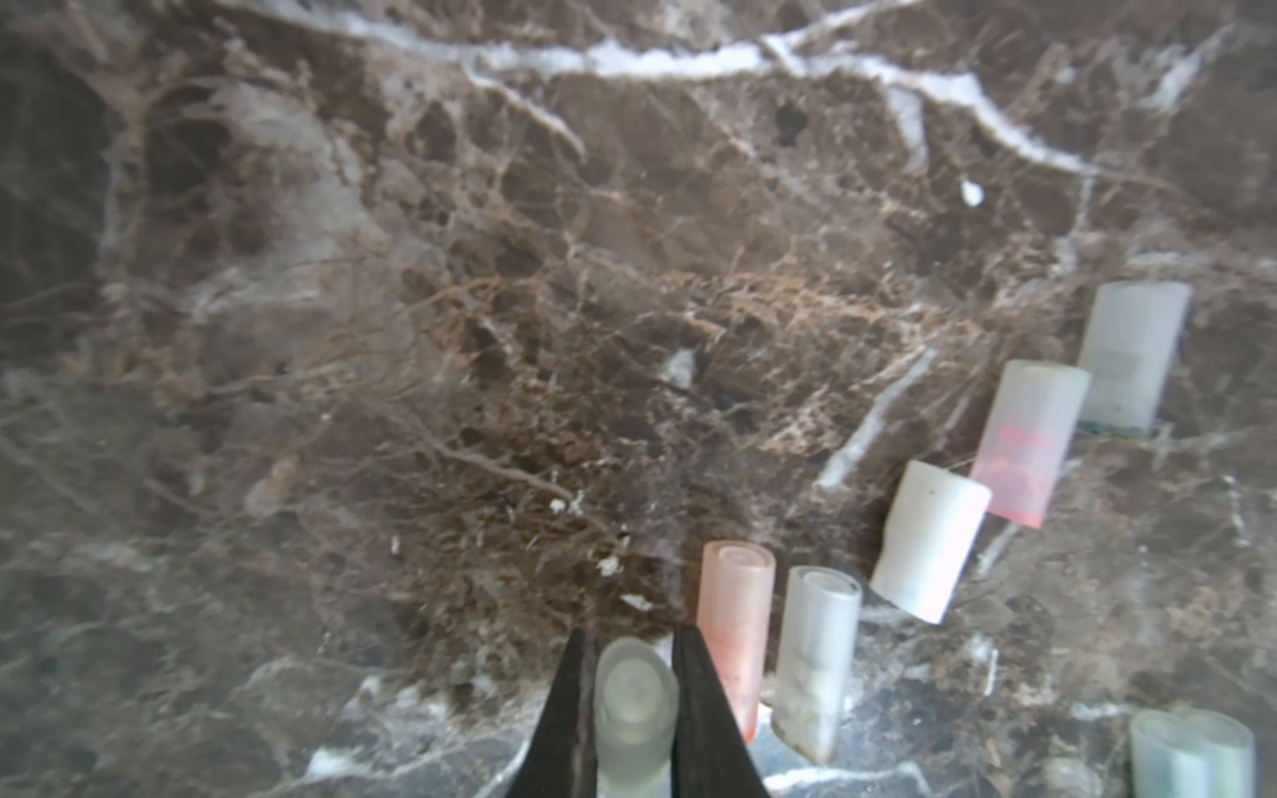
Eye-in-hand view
the translucent grey pen cap at (822, 594) est. width = 1.6 cm
